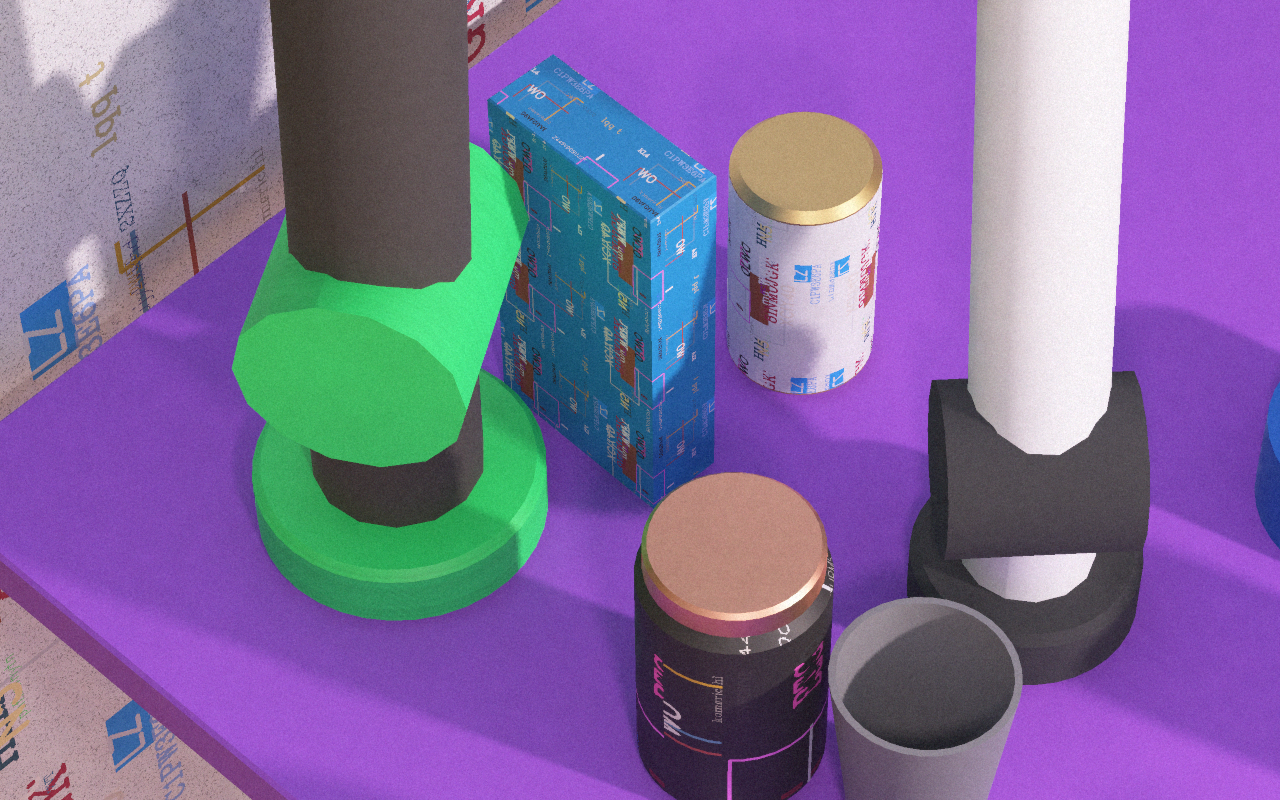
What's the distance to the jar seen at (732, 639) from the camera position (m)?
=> 1.46 metres
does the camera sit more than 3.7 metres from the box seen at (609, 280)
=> No
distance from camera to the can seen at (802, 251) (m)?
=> 1.62 metres
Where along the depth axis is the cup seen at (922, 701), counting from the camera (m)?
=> 1.54 metres
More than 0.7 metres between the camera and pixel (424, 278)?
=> Yes
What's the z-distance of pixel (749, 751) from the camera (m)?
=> 1.51 metres
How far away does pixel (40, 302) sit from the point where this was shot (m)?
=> 1.72 metres
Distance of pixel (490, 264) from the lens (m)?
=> 1.53 metres
